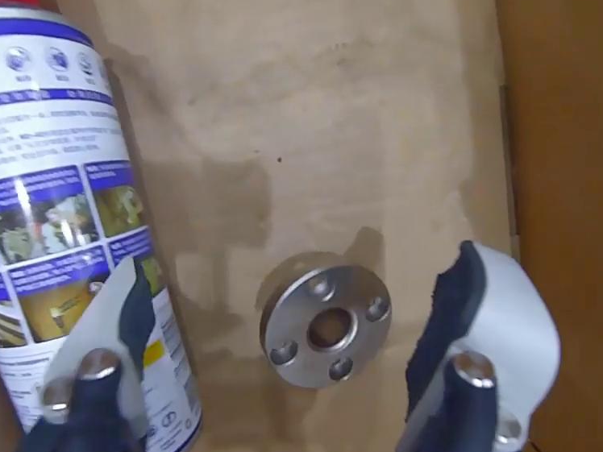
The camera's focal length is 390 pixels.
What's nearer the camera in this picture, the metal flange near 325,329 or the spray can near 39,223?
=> The spray can.
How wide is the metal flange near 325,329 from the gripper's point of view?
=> 56 mm.
